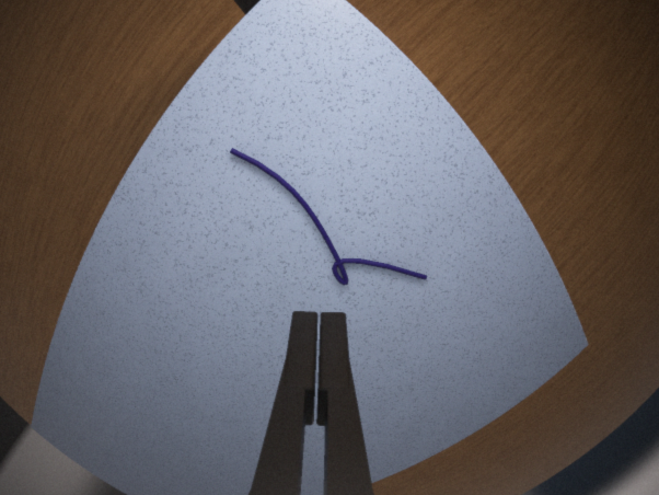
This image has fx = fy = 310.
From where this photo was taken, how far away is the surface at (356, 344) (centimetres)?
41 cm
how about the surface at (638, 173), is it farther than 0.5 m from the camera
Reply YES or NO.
YES
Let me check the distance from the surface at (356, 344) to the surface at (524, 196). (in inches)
43 in
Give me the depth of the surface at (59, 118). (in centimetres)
93 cm
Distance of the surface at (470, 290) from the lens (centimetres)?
38 cm
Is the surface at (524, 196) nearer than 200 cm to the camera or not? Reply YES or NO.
YES
